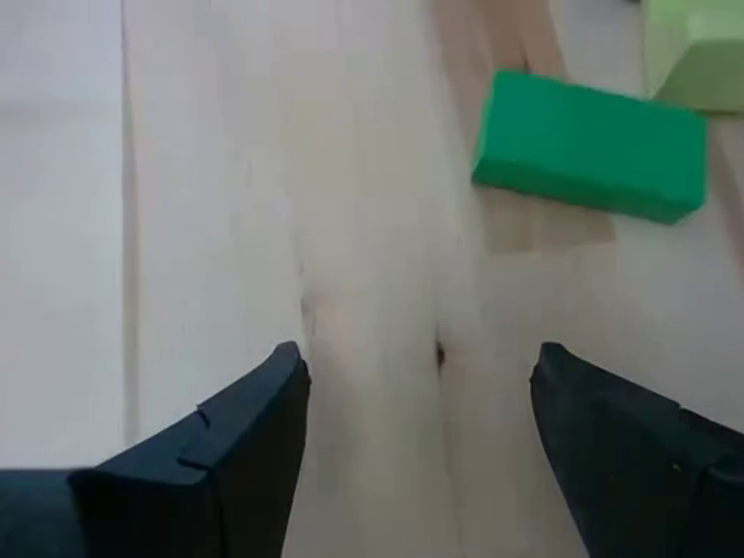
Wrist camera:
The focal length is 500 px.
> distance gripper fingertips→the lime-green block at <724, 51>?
Distance is 0.123 m.
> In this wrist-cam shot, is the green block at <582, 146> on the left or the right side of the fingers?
Right for the green block at <582, 146>.
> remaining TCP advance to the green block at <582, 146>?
Close to 0.043 m.
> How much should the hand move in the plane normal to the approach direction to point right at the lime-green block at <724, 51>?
It's 0.087 m to the right and 0.069 m up in the gripper's frame.
